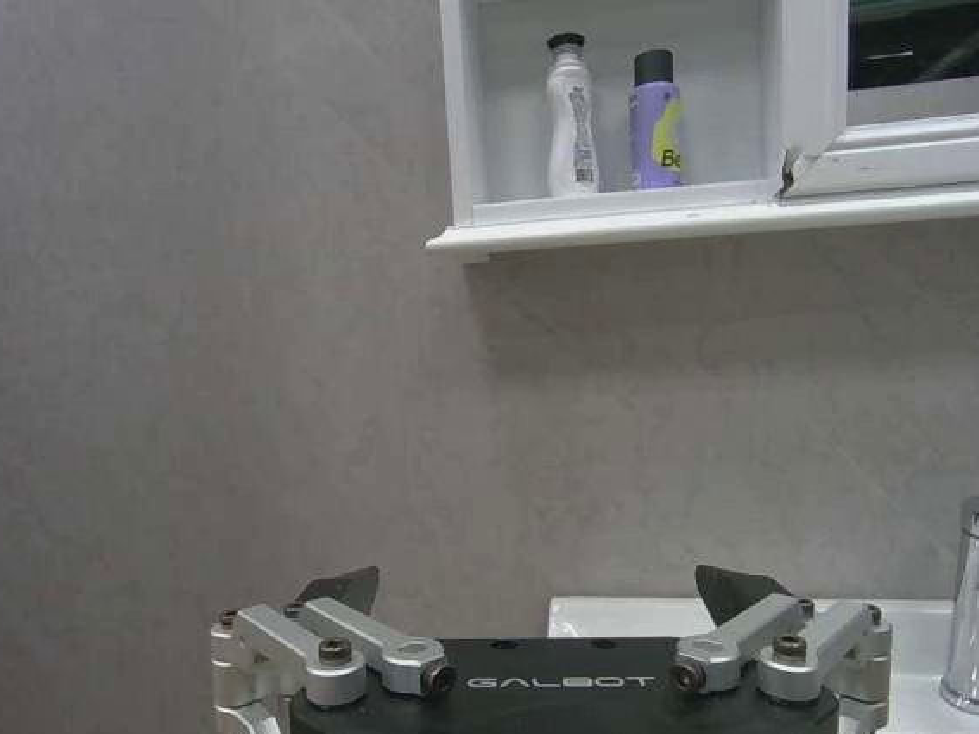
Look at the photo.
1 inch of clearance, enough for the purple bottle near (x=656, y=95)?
no
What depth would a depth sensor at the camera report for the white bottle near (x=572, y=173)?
23.5 inches
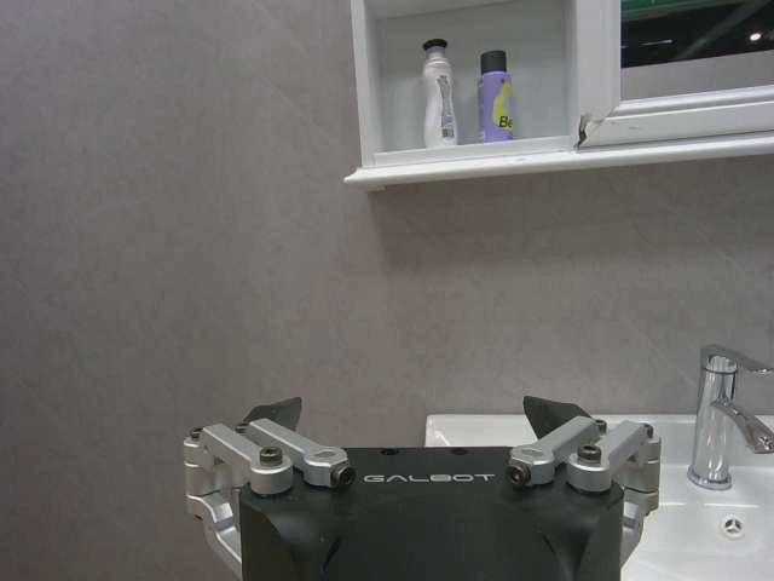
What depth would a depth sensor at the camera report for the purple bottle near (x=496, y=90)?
24.0 inches
